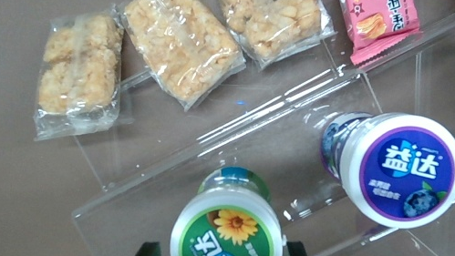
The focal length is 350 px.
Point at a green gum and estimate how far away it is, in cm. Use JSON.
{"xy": [225, 245], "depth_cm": 16.6}
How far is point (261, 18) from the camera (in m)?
0.276
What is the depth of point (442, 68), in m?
0.324
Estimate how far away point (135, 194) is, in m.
0.338
